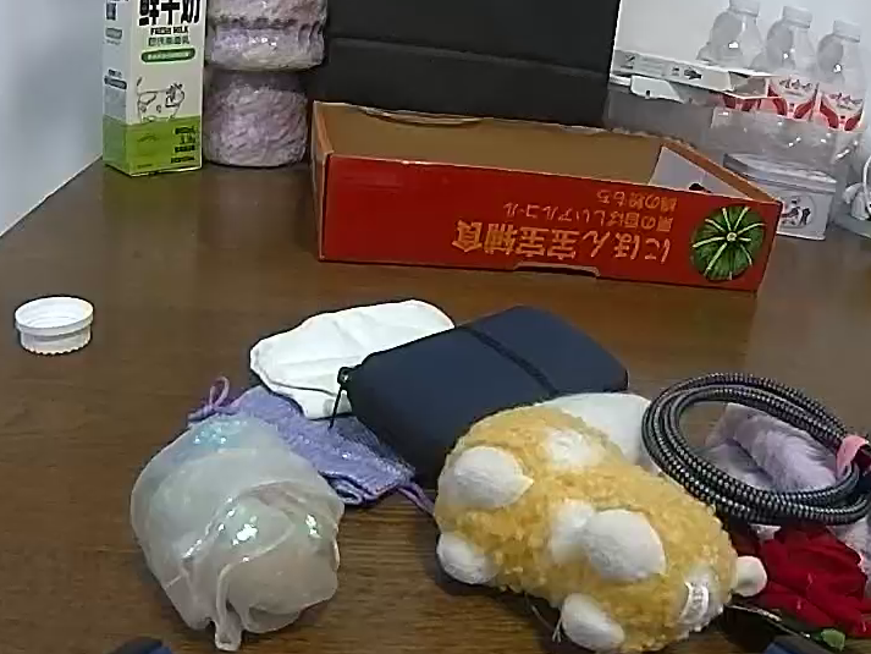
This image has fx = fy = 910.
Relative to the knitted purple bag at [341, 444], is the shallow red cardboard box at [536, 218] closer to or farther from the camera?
Farther.
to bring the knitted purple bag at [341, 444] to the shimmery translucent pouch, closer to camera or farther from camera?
Closer.
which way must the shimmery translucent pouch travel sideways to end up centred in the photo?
Right.
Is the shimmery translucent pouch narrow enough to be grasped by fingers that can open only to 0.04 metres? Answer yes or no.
No.
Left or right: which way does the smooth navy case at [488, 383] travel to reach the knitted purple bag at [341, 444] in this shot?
Left.
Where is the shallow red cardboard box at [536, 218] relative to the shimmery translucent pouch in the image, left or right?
Right.
